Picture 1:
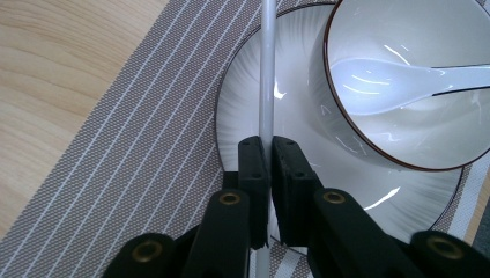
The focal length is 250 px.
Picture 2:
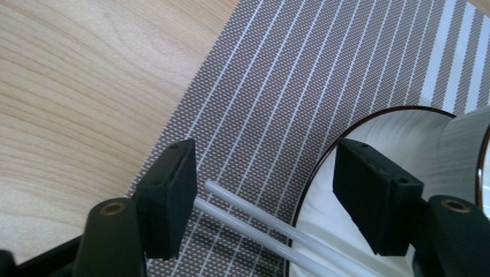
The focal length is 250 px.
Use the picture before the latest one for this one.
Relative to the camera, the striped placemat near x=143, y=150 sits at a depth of 18.3 cm.
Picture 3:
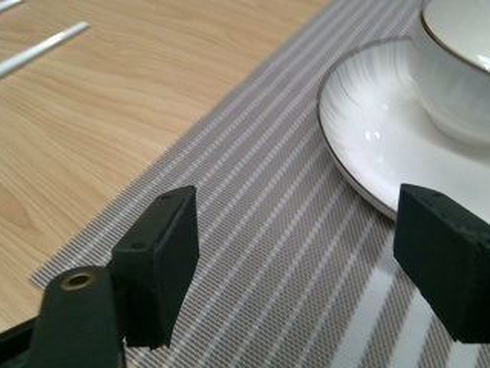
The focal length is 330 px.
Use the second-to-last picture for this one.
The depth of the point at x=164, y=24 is 14.4 cm.
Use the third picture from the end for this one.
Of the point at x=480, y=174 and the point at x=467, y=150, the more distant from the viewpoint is the point at x=480, y=174.
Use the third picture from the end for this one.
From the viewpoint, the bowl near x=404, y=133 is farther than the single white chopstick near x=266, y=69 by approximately 8.3 cm.
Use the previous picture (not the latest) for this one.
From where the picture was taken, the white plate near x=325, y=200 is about 14.3 cm away.
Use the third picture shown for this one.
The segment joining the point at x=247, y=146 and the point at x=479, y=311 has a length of 18.0 cm.
